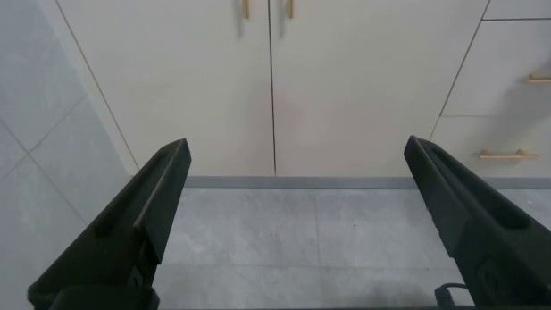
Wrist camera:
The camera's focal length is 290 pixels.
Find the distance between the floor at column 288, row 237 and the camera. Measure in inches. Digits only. 34.2
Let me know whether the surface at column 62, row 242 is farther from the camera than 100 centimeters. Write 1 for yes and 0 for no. 0
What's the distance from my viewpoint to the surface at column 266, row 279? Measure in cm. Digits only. 77.4
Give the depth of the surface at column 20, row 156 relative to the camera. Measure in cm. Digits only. 52.5
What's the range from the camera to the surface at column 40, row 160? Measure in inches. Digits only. 22.5
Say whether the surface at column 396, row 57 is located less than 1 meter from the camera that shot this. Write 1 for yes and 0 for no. 1
